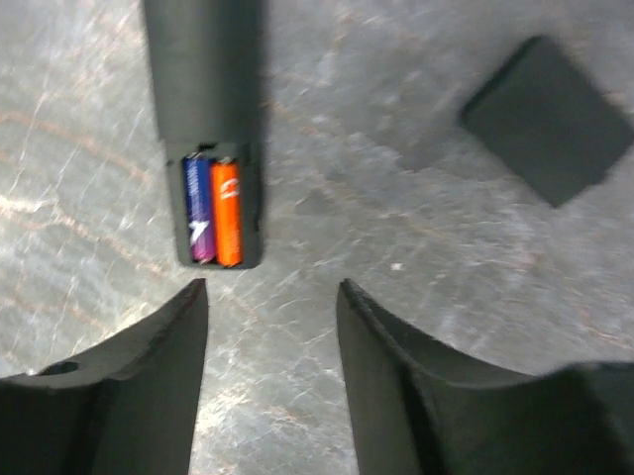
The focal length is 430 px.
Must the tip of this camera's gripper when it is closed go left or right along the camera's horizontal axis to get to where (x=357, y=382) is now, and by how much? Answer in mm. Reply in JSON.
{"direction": "right", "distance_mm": 26}

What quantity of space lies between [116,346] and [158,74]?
0.10 meters

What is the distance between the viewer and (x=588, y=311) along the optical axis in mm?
203

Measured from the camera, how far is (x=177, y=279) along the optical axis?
0.19 meters

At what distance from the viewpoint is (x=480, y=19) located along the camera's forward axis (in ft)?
0.49

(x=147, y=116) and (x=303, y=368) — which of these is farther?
(x=303, y=368)

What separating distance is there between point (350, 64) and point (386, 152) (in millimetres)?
36

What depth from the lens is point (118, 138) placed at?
163 millimetres

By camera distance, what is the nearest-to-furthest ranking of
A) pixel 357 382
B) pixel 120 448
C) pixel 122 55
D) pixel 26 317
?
pixel 120 448
pixel 357 382
pixel 122 55
pixel 26 317

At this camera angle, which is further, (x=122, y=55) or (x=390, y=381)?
(x=122, y=55)

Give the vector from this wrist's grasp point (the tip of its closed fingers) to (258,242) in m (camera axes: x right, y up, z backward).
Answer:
(-0.009, 0.015, -0.028)

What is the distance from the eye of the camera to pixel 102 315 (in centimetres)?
20.1

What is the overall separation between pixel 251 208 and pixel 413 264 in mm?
75

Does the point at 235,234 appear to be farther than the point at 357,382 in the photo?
Yes

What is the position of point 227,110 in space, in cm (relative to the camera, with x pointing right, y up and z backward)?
(-3.2, 4.5, -14.8)

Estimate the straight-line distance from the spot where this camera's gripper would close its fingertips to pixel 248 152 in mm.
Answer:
51

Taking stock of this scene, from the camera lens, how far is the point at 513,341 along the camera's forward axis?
210mm

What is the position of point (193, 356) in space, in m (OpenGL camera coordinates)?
(-0.036, -0.034, -0.121)

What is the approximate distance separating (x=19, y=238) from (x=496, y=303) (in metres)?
0.22

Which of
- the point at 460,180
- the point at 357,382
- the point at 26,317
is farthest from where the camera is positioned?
the point at 26,317

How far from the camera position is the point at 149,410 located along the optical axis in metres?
0.08

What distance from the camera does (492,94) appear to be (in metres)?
0.15

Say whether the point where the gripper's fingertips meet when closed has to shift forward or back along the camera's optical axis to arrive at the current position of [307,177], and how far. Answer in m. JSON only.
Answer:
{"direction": "forward", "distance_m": 0.024}

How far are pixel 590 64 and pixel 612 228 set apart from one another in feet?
0.22

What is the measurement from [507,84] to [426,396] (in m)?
0.13

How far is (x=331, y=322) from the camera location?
204mm

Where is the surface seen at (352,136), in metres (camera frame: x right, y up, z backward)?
(0.013, 0.039, -0.166)
